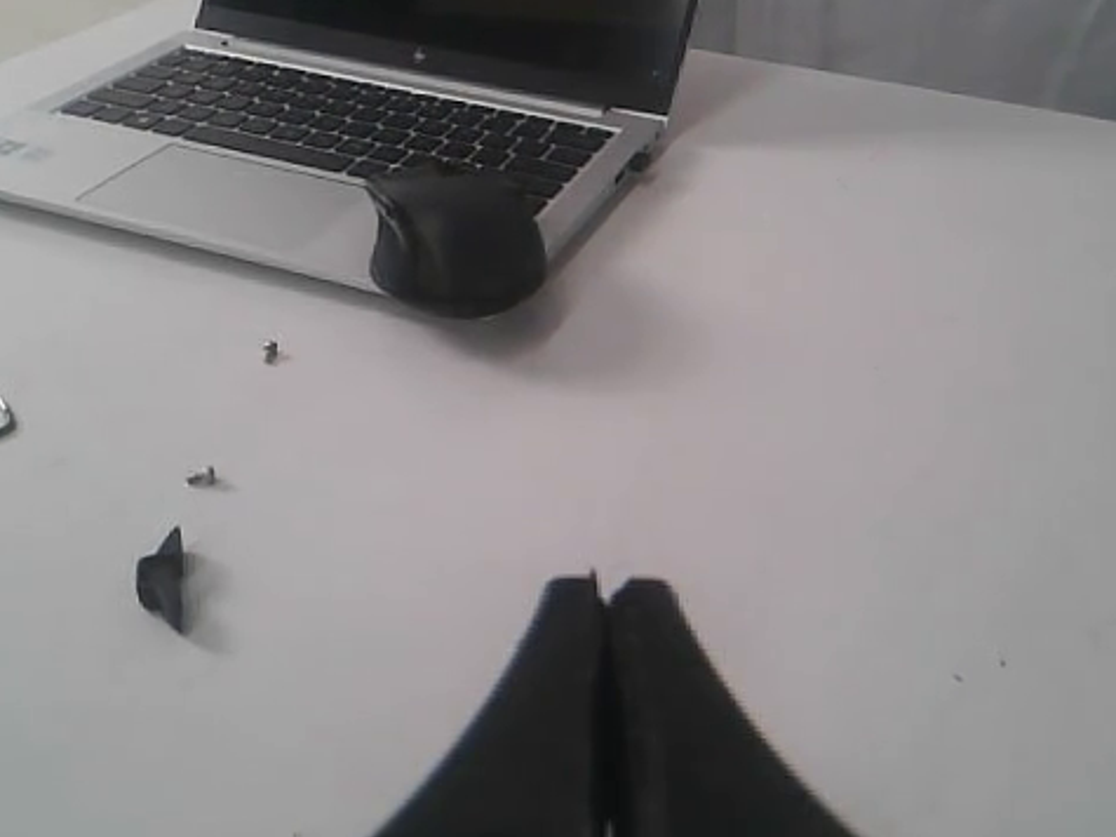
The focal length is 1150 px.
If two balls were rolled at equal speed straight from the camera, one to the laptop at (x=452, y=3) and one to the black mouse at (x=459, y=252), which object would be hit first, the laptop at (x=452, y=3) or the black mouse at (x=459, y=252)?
the black mouse
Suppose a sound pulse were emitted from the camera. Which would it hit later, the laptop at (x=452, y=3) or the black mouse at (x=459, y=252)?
the laptop
